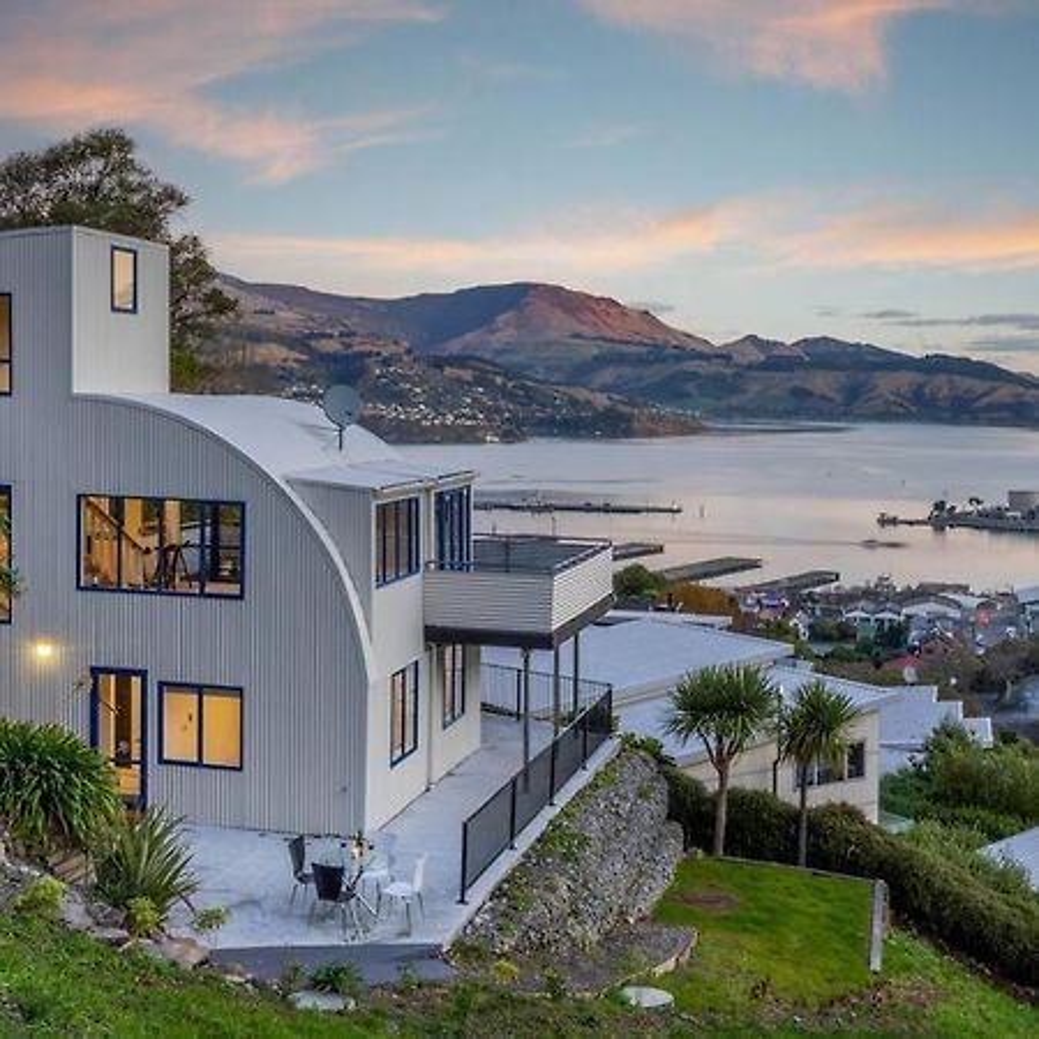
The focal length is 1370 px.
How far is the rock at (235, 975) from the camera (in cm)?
1093.0
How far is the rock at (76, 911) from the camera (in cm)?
1115.2
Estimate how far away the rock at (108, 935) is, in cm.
1068.8
